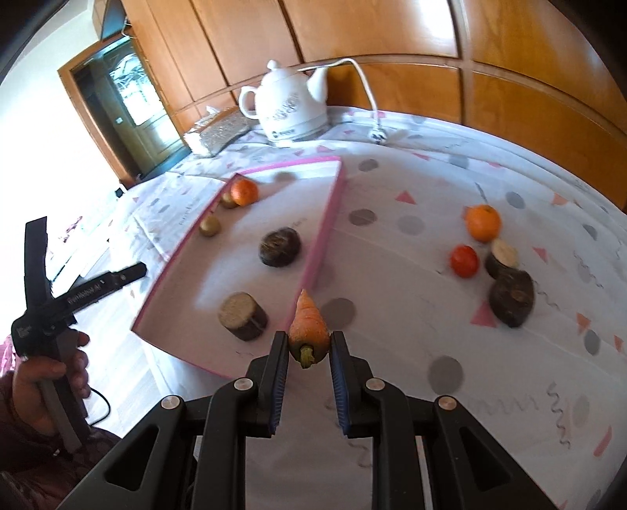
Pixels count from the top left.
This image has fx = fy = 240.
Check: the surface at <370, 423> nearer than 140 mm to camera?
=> yes
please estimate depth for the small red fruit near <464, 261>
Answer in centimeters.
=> 17.7
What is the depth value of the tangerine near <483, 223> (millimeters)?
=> 188
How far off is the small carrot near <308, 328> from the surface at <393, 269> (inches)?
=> 5.2
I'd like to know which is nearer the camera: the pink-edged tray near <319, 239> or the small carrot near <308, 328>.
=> small carrot
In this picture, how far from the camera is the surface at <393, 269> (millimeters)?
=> 210
